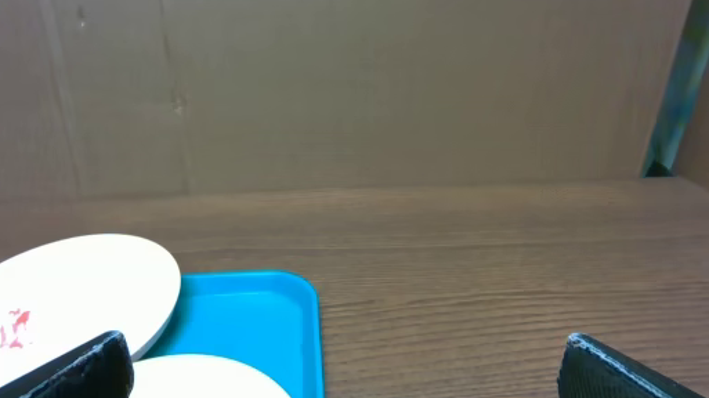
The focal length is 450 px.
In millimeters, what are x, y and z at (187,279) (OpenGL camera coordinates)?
(-153, -74, -405)

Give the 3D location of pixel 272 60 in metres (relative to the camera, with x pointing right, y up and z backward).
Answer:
(-0.104, 0.176, -0.562)

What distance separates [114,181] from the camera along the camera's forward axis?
24.13 inches

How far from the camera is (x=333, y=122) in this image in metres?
0.597

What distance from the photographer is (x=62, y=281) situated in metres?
0.398

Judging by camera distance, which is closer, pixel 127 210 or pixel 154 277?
pixel 154 277

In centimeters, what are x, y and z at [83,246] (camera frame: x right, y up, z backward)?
(-25.7, -4.5, -41.7)

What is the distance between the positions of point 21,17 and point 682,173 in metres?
0.893

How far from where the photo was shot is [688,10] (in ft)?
1.841

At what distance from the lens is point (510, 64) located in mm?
578

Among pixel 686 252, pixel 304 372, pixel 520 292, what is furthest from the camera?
pixel 686 252

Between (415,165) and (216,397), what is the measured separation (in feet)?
1.378

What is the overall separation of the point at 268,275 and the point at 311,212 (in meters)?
0.170

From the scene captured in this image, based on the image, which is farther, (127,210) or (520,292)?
(127,210)

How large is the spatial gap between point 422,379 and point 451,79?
393mm

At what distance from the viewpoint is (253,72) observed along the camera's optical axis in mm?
567

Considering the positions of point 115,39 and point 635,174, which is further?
point 635,174

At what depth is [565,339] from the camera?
1.173ft

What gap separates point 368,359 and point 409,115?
355 millimetres

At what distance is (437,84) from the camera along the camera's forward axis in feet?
1.918

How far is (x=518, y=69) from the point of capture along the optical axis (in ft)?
1.906

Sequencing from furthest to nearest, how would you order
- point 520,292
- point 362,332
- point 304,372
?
point 520,292 → point 362,332 → point 304,372

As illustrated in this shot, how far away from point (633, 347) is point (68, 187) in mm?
681
